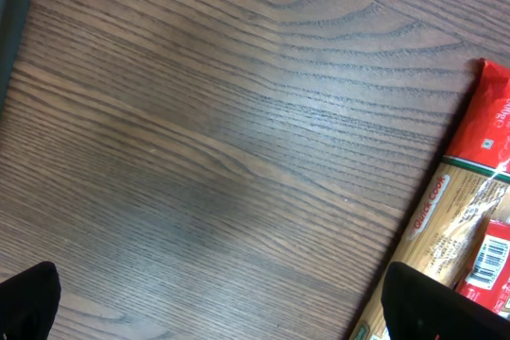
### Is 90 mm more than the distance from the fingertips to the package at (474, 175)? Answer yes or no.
No.

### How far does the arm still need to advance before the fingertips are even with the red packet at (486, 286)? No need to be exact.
67 mm.

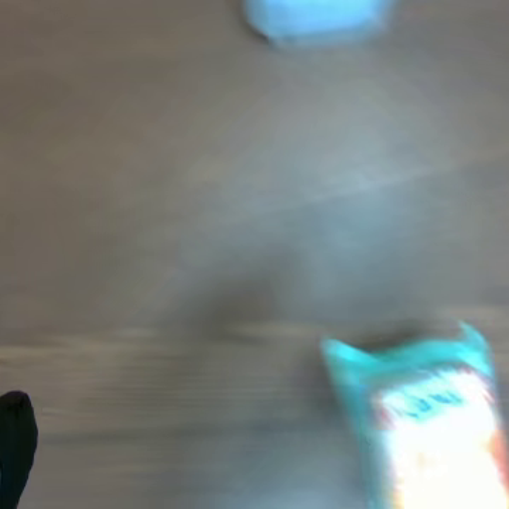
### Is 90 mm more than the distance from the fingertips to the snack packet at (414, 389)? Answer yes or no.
No.

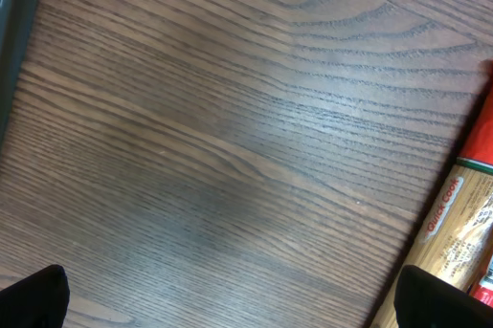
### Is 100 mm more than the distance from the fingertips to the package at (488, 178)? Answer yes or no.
No.

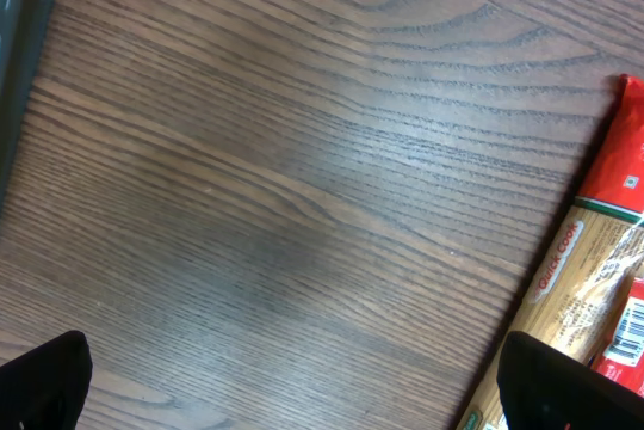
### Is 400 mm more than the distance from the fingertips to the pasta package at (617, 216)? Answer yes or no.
Yes.

